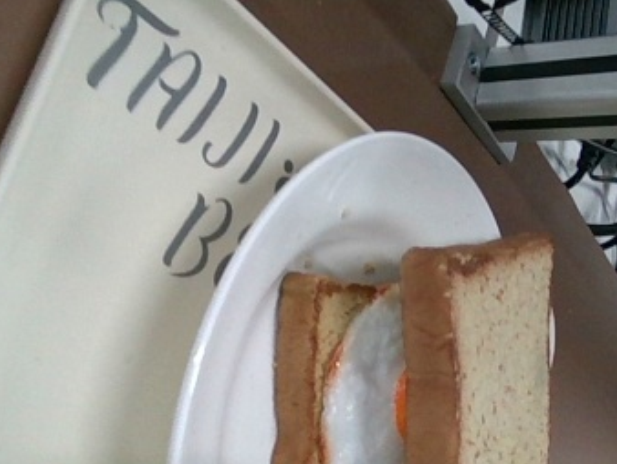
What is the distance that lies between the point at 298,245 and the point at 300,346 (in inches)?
1.39

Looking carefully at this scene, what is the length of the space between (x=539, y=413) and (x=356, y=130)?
147 mm

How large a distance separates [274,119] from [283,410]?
10.4 centimetres

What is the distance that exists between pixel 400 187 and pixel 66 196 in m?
0.137

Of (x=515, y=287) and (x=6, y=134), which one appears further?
(x=515, y=287)

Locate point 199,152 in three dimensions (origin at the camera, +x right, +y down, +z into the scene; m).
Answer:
(-0.034, -0.025, 0.229)

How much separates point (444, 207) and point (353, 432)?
107mm

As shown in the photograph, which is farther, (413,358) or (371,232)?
(371,232)

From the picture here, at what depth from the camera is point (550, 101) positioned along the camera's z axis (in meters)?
0.345

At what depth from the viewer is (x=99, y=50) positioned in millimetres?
199

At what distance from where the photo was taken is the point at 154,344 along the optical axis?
8.59 inches

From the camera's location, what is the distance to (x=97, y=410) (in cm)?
20.3

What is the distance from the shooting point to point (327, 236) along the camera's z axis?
271 millimetres

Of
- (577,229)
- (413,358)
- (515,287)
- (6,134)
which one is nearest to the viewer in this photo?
(6,134)

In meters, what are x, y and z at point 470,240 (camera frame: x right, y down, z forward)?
(0.075, 0.004, 0.325)

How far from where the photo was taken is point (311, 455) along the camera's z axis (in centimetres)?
24.8

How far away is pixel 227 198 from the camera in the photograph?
0.239 meters

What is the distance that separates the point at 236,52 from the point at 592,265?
16.32 inches

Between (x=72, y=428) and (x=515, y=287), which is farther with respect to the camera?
(x=515, y=287)

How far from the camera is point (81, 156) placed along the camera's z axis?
0.196m

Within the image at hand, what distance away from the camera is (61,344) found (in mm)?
193

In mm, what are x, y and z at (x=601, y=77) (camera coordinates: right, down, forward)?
(142, -75, 331)

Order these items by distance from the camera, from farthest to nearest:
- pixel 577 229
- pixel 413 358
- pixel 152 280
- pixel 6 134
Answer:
pixel 577 229 → pixel 413 358 → pixel 152 280 → pixel 6 134
